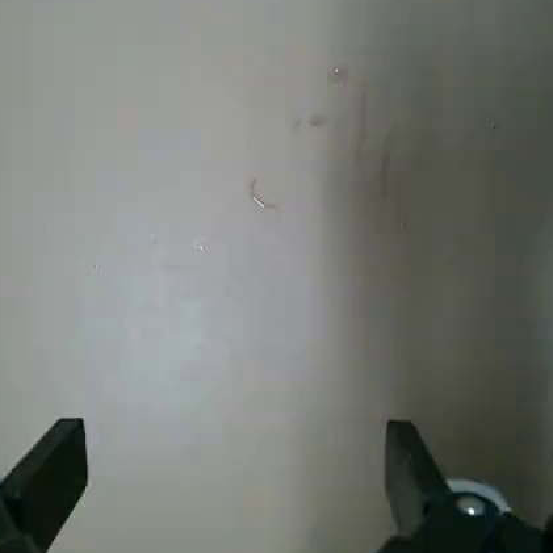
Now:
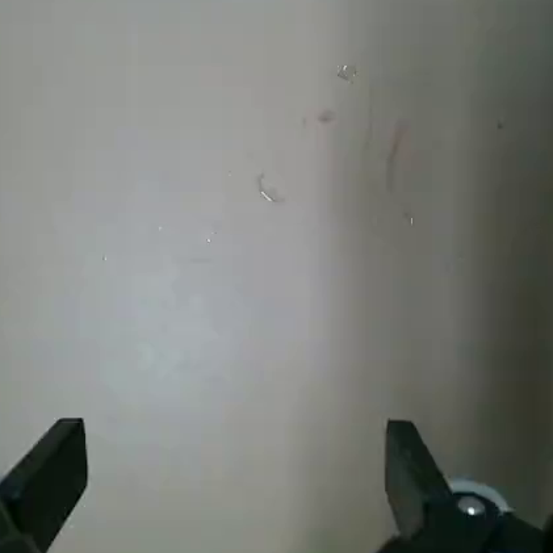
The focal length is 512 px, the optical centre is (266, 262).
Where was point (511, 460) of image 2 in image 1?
[509, 463]
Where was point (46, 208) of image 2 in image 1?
[37, 217]
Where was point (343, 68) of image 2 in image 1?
[335, 72]
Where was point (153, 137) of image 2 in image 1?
[143, 144]
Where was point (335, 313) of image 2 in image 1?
[330, 318]
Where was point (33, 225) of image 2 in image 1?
[24, 234]
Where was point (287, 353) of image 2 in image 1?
[282, 360]
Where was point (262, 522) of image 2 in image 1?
[259, 528]
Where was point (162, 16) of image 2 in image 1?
[150, 22]
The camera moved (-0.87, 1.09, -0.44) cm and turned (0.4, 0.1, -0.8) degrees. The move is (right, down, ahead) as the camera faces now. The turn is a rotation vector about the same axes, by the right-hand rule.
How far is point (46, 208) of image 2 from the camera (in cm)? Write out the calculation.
Same point in image 1: (37, 217)
Lens distortion: small
Without the rotation = (37, 217) rotated by (-0.4, -0.1, 0.8) degrees = (37, 217)
Parallax in x = 37 − 46 = -9 px, too small to triangulate
Depth ≈ 58.4 cm
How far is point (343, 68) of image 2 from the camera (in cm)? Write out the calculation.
Same point in image 1: (335, 72)
Lens distortion: small
Without the rotation = (335, 72) rotated by (-0.4, -0.1, 0.8) degrees = (337, 77)
Parallax in y = 77 − 68 = 9 px, too small to triangulate
Depth ≈ 55.2 cm
